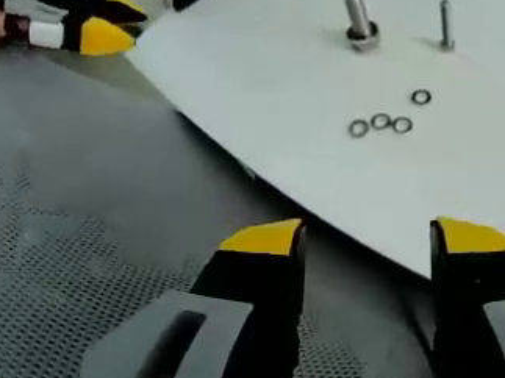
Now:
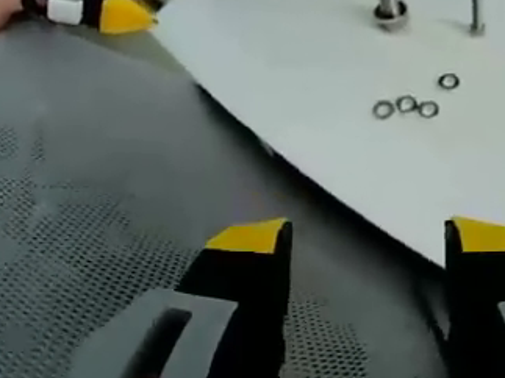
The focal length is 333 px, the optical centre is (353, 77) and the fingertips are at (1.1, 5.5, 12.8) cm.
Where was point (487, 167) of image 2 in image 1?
[462, 178]
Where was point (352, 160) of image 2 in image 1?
[330, 179]
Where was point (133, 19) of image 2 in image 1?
[113, 41]
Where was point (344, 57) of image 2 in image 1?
[319, 78]
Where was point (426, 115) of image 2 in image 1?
[400, 131]
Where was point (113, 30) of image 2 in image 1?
[93, 52]
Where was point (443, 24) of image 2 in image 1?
[414, 42]
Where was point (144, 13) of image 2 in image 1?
[124, 34]
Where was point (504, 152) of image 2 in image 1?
[479, 162]
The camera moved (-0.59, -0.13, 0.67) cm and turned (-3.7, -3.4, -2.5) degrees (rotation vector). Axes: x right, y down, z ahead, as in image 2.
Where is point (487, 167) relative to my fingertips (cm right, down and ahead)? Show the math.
In image 1: (462, 178)
Lens distortion: too large to triangulate
Depth ~ 23.5 cm
Right of the camera ~ 10.2 cm
Down from the camera ~ 6.9 cm
From the fingertips = (right, down, depth) - fingertips = (10.2, 6.9, 23.5) - (1.1, 5.5, 12.8) = (9.1, 1.4, 10.7) cm
Between the fingers? no
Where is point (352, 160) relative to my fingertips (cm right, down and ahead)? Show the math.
In image 1: (330, 179)
Lens distortion: small
With the camera's turn undone = (330, 179) rotated by (3.7, 3.4, 2.5) degrees = (346, 155)
Disparity in x = 346 - 352 = -6 px, too small to triangulate
Depth ~ 27.2 cm
Right of the camera = (x - centre x) * depth / focal length = (352 - 353) * 27.2 / 333 = -0.1 cm
Down from the camera = (y - centre y) * depth / focal length = (160 - 77) * 27.2 / 333 = 6.8 cm
From the fingertips = (right, down, depth) - fingertips = (-0.1, 6.8, 27.2) - (1.1, 5.5, 12.8) = (-1.2, 1.3, 14.4) cm
Between the fingers? no
